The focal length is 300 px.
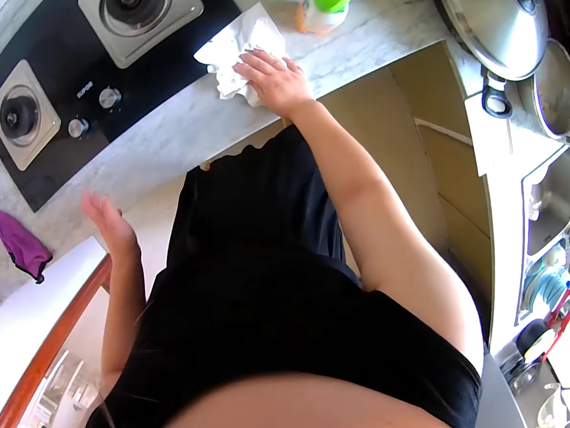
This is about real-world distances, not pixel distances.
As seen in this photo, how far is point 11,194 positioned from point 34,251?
0.616 ft

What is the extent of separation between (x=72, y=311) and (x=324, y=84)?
144.3 centimetres

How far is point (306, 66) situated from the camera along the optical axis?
514 mm

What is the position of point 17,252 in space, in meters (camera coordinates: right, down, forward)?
(-0.804, 0.118, 0.622)

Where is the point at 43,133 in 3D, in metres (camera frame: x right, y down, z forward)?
(-0.557, -0.197, 0.505)

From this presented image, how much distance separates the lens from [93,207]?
419mm

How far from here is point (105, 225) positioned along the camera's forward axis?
0.400 metres

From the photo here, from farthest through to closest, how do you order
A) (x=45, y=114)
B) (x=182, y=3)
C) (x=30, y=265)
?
1. (x=30, y=265)
2. (x=45, y=114)
3. (x=182, y=3)

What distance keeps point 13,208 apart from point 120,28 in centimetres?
62.0

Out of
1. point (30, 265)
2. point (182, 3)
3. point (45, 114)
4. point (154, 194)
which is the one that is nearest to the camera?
point (182, 3)

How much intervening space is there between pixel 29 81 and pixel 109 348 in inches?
24.47

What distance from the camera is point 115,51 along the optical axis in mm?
455

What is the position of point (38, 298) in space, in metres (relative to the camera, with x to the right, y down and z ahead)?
(-1.615, 0.570, 1.401)

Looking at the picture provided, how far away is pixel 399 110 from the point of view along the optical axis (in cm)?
139.2

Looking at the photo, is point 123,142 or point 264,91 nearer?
point 264,91

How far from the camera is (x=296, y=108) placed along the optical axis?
0.490 m

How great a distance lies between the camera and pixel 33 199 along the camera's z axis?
146.4cm

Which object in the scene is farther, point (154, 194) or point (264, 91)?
point (154, 194)

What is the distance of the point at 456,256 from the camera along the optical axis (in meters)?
1.583

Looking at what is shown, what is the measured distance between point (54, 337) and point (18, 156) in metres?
0.961

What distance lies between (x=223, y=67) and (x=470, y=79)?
0.548 metres

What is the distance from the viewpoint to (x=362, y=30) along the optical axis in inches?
19.25

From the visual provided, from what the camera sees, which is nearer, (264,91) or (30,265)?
(264,91)
